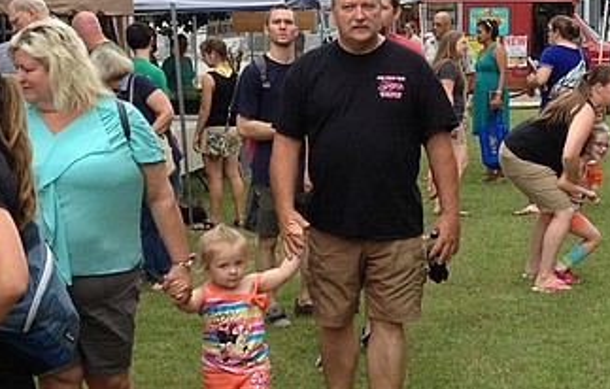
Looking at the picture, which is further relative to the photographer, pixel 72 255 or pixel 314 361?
pixel 314 361

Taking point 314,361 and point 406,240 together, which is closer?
point 406,240

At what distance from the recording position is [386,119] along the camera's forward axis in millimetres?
5052

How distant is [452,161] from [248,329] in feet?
3.54

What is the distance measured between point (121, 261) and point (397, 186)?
120 cm

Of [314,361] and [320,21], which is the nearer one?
[314,361]

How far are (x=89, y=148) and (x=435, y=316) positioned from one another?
3.74 meters

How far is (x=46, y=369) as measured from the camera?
10.7 feet

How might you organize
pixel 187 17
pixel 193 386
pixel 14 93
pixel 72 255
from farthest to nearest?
1. pixel 187 17
2. pixel 193 386
3. pixel 72 255
4. pixel 14 93

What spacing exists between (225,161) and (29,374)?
7.66 meters

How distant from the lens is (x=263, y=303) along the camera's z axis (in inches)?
197

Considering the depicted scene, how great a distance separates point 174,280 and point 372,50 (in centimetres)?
132

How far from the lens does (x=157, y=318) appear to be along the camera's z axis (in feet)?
26.0

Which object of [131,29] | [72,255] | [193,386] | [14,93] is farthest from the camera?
[131,29]

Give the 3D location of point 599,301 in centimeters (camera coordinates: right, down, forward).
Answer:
(189, 68, 786)

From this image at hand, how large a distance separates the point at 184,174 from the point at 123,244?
7.41 meters

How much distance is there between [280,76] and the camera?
7.93 metres

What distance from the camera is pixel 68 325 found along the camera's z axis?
3.29 m

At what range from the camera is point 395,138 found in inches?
199

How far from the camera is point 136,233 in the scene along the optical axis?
4.57 m

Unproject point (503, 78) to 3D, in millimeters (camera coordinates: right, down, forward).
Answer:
(2181, -1278, 13721)

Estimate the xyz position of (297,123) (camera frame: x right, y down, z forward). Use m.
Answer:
(-0.03, -0.29, 5.21)

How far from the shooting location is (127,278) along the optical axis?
458 cm
